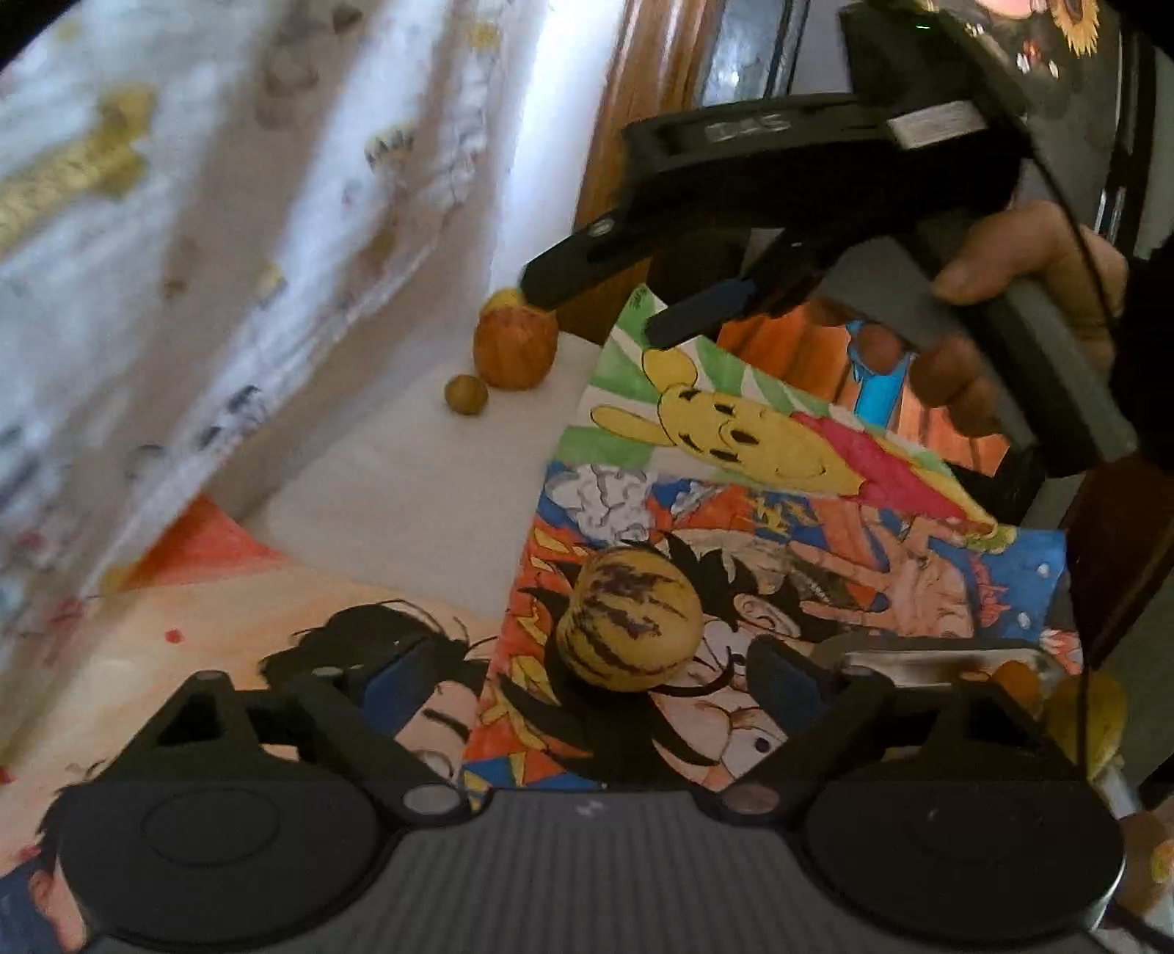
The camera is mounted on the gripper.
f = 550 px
> How wide is the striped melon at pixel (629,627), for grasping purposes?
4.8 centimeters.
> Tell me the distance from the viewpoint to the striped melon at pixel (629,627).
17.2 centimeters.
